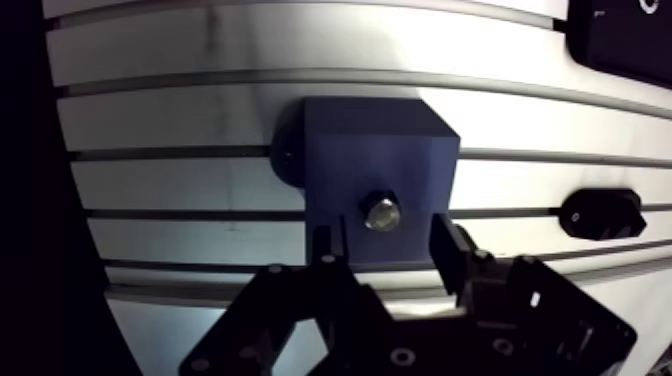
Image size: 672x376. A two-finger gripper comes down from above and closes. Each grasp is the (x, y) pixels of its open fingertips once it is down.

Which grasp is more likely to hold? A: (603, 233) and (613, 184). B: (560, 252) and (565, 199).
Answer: A

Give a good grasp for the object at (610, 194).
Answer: [[595, 243], [609, 172]]

